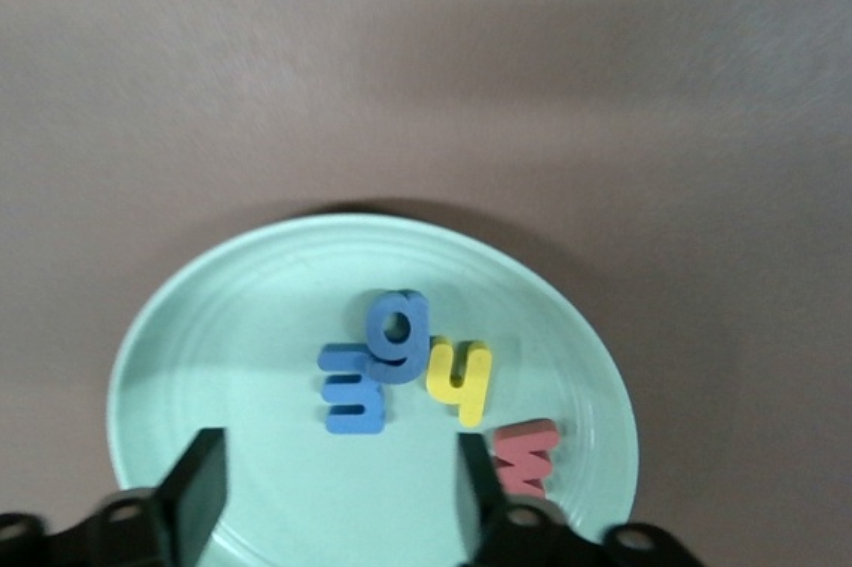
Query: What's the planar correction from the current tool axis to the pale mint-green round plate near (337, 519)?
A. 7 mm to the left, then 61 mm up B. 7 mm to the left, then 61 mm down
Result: B
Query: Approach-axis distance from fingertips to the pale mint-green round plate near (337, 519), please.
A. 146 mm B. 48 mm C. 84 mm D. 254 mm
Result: C
